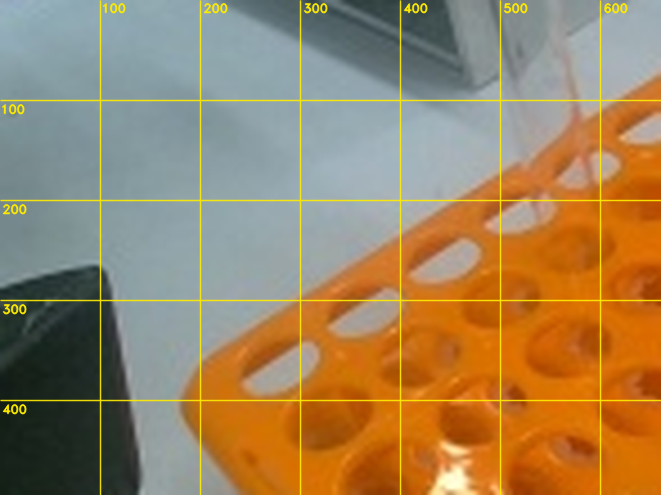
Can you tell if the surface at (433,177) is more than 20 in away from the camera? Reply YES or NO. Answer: NO
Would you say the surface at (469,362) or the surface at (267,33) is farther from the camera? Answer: surface at (267,33)
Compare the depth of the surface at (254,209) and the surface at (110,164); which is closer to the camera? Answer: surface at (254,209)
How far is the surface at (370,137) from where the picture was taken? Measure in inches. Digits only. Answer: 15.0
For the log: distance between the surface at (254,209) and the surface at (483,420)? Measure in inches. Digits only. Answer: 7.5
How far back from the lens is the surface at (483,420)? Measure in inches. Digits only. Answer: 7.4
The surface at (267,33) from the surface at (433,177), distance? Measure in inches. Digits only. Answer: 6.5
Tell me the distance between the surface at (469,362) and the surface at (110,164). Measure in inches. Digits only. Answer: 10.0
